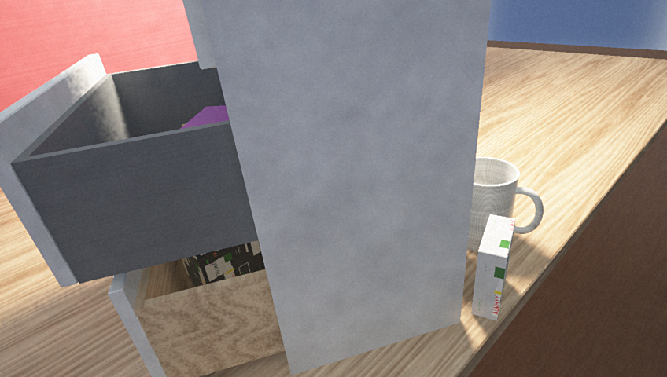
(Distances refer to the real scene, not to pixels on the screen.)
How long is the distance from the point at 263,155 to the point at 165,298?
0.562 feet

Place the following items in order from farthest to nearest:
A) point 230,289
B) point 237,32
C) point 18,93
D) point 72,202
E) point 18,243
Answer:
point 18,93
point 18,243
point 230,289
point 72,202
point 237,32

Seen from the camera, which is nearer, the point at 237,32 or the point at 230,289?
the point at 237,32

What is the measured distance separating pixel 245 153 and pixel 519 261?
16.30 inches

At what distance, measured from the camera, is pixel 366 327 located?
0.407 metres

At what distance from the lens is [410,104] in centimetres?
30.1

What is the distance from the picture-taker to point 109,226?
303 millimetres

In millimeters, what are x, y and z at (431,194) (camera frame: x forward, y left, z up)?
(347, -87, -5)

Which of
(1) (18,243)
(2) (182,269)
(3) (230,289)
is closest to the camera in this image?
(3) (230,289)

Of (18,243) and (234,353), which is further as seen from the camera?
(18,243)

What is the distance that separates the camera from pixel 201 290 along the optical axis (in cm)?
35.6

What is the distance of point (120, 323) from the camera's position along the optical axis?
0.495 m

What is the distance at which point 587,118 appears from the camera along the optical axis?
0.910 metres

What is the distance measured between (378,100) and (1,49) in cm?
100.1

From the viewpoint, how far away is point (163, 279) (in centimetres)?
42.5

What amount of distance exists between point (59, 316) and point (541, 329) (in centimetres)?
120.4

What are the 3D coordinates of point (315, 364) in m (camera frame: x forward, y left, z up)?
(0.412, 0.019, -0.186)

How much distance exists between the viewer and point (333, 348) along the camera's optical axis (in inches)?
16.06

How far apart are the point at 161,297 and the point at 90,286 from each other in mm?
291

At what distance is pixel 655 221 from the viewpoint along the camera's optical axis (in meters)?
1.541

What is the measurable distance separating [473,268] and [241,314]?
1.017 ft

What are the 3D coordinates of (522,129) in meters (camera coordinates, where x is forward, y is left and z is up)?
(0.888, -0.432, 0.134)
